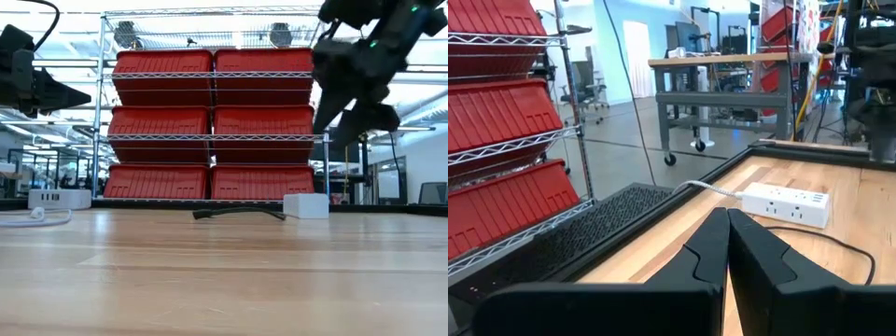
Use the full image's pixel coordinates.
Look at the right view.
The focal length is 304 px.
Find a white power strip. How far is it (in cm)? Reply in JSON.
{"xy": [786, 203], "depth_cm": 46.1}
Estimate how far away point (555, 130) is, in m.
1.174
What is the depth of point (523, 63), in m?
1.172
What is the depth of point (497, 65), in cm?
109.7
